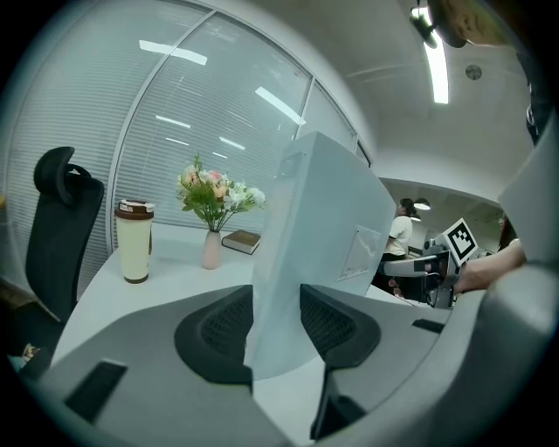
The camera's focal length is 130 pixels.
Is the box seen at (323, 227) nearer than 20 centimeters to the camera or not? yes
